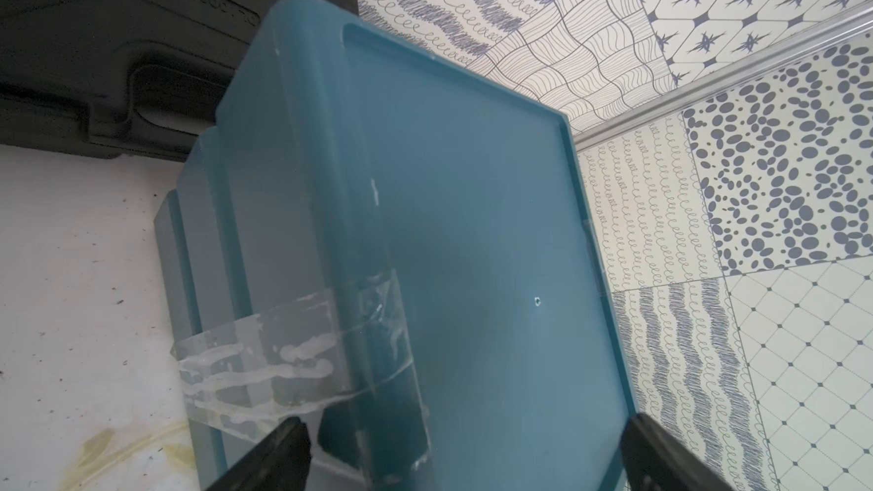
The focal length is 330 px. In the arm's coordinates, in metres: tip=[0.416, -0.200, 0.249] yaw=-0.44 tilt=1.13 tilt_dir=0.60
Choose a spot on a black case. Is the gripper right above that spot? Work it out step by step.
Black case: at (126, 37)
Going straight down, the gripper lands at: (444, 433)
Offset right in the picture ≈ -0.118 m
Offset up in the picture ≈ 0.184 m
Picture right, in the arm's axes = (cos(yaw), sin(yaw)) = (cos(-0.44), sin(-0.44)) = (0.905, -0.426)
Picture up, in the arm's axes = (-sin(yaw), cos(yaw)) = (0.426, 0.905)
Move = offset right · picture right + offset up · picture up = -0.118 · (0.905, -0.426) + 0.184 · (0.426, 0.905) = (-0.028, 0.217) m
Target = tip + move = (0.416, -0.200) + (-0.028, 0.217) = (0.388, 0.017) m
Distance to move = √((-0.028)² + 0.217²) = 0.219 m
Lined up (within 0.02 m)? 0.219 ≥ 0.02, so no
